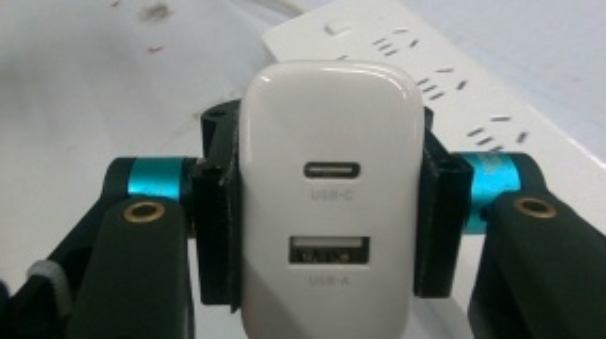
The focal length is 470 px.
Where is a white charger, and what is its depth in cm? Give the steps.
Pixel: (329, 131)
Opposite edges: (242, 210), (415, 210)
Size in the image = 415 - 242 = 173 px
Real size ≈ 3.5 cm
Distance from the camera = focal length · real size / size in the image = 470 · 3.5 / 173 = 9.5 cm
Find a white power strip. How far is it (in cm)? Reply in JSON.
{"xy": [363, 28], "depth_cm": 27.5}
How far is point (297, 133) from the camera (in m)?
0.09
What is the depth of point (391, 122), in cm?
9.0
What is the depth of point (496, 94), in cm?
22.1
